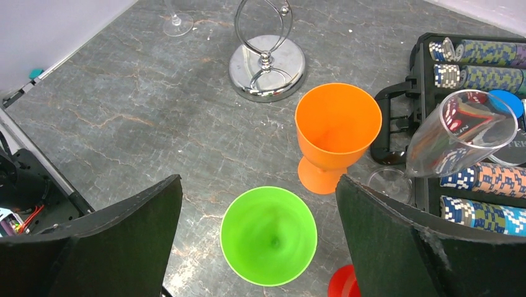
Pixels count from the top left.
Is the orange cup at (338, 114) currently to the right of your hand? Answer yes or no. yes
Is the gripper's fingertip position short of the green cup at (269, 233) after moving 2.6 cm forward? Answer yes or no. yes
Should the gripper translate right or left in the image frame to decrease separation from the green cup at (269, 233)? right
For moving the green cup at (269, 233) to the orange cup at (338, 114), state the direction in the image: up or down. up
